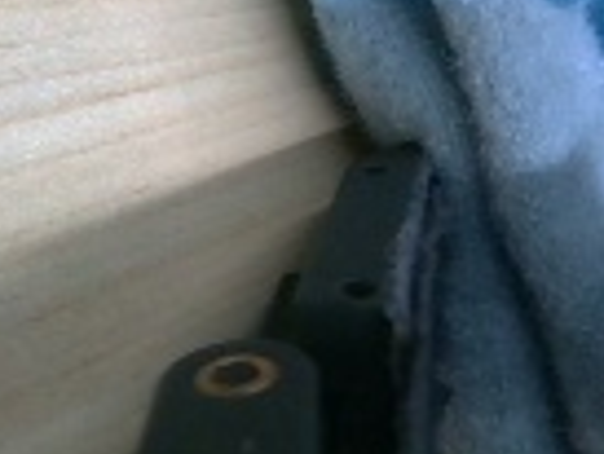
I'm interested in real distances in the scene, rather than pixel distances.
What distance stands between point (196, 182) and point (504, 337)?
3.6 centimetres

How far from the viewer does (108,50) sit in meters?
0.093

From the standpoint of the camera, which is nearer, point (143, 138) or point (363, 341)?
point (363, 341)

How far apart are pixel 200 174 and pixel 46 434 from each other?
28 mm

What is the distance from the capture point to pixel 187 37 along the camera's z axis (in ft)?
0.326

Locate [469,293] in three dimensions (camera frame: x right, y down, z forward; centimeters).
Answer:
(1.7, 0.7, 9.9)

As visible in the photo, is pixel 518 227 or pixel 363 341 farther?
pixel 518 227

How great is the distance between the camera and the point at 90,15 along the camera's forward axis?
93 mm

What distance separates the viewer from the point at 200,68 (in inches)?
3.92

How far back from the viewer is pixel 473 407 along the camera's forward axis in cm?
10.3

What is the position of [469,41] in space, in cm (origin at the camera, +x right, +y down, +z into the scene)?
(1.8, -2.0, 10.1)

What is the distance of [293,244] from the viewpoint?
0.333 ft

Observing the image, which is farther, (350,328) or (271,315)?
(271,315)

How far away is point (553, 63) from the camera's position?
0.335 ft

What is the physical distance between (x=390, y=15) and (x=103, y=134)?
33 mm

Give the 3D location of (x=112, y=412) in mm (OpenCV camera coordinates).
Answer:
(-15, 15, 86)

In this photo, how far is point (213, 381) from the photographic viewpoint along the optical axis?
0.068 m

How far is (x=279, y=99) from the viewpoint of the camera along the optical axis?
106 mm
